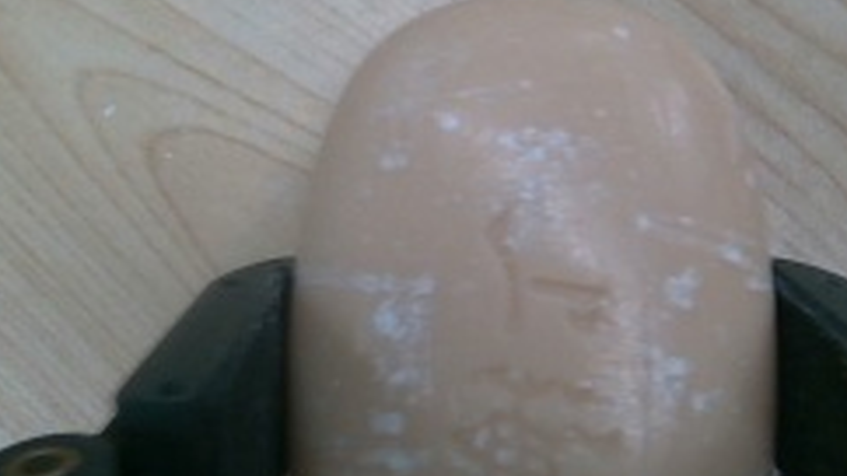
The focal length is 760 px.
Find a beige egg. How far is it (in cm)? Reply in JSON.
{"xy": [533, 327], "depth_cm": 7.1}
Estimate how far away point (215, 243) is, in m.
0.112
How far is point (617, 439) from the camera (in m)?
0.069
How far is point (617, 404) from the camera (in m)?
0.070
